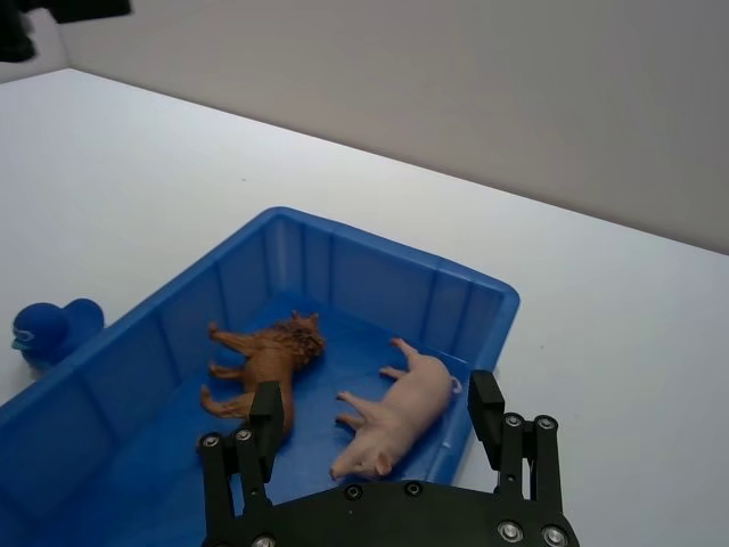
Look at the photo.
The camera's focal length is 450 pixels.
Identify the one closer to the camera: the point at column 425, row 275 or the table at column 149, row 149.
the point at column 425, row 275
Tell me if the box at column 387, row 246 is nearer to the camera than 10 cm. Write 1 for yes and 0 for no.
0
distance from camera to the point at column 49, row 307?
about 27.3 cm
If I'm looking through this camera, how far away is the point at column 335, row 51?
about 51.1 cm
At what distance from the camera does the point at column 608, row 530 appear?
about 23.4 cm
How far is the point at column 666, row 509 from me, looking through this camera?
about 24.4 cm
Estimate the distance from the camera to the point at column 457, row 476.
about 25.2 cm
